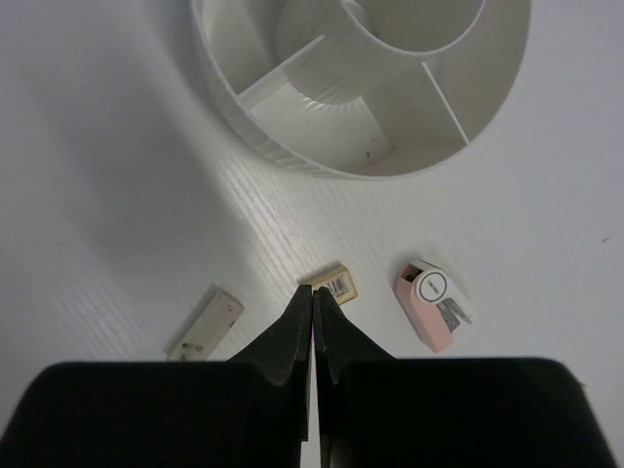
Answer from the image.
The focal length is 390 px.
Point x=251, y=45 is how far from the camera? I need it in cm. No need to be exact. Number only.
22

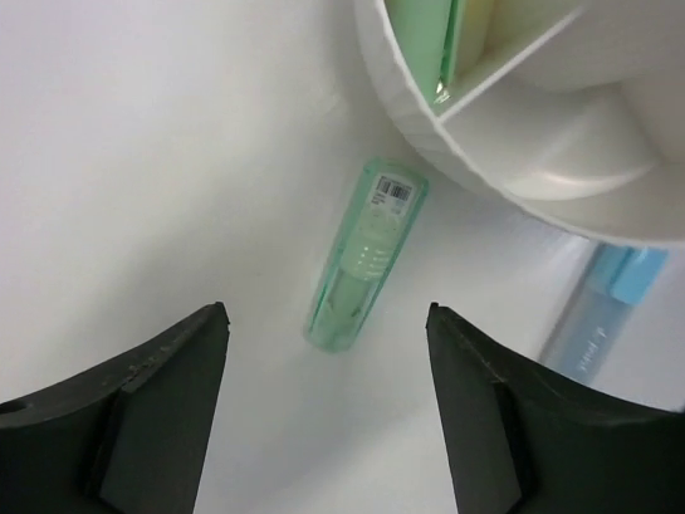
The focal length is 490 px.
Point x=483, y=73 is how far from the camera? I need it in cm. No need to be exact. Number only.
12

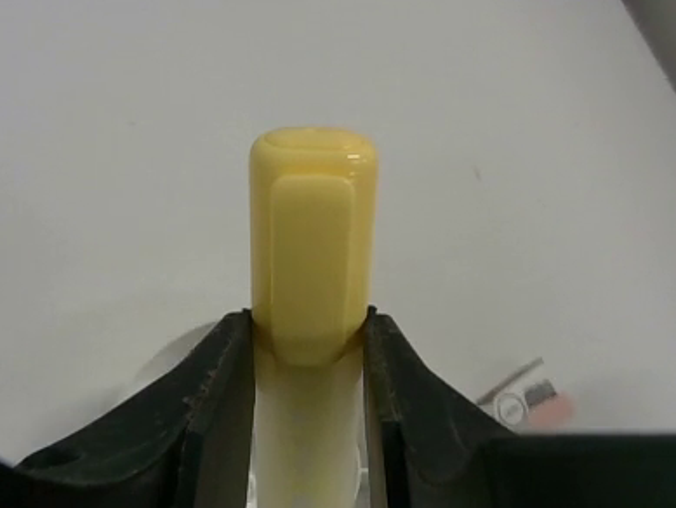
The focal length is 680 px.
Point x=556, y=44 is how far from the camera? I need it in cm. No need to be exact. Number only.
63

